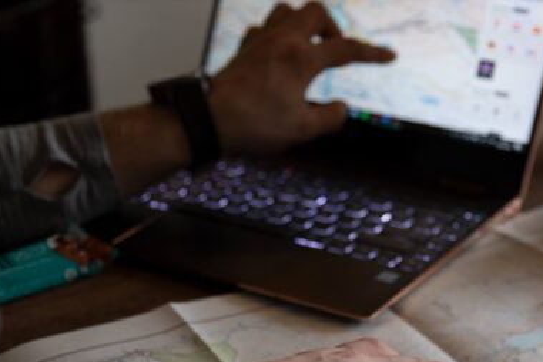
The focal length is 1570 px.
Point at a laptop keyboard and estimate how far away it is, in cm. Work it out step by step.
Pixel: (318, 211)
Edges: (150, 188), (461, 240)
Apparent size = sqrt((461 - 150)^2 + (240 - 188)^2) = 315 px
Real size: about 22.9 cm
Distance = focal length * real size / apparent size = 1570 * 22.9 / 315 = 114.1 cm
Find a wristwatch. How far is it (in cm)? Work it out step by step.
Pixel: (191, 113)
Edges: (176, 77), (213, 161)
Apparent size = sqrt((213 - 176)^2 + (161 - 77)^2) = 92 px
Real size: about 6.8 cm
Distance = focal length * real size / apparent size = 1570 * 6.8 / 92 = 116.0 cm
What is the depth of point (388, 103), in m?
1.19
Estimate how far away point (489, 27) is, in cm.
113.1
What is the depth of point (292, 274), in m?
1.08
